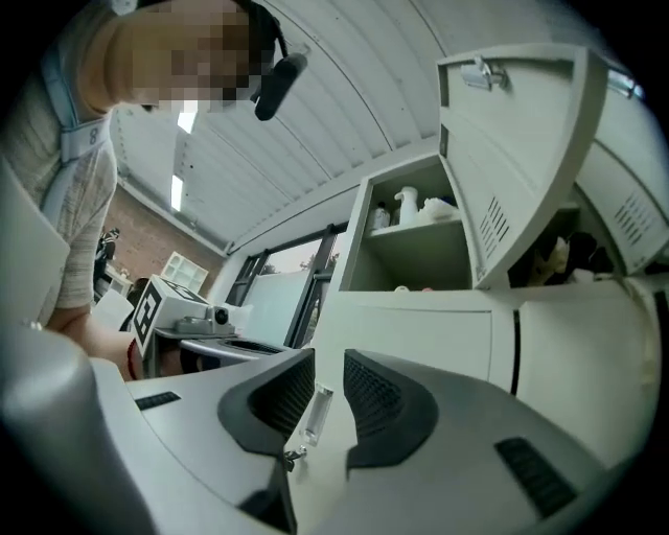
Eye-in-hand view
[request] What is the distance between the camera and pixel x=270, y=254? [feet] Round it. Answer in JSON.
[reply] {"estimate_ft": 10}
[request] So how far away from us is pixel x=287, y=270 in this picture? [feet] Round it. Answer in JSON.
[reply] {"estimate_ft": 7}
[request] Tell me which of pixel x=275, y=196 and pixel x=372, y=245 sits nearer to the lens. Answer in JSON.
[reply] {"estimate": "pixel x=372, y=245"}
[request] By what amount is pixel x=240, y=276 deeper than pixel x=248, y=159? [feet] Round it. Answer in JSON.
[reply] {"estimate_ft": 6}
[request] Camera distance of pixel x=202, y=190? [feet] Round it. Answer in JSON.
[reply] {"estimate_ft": 7}
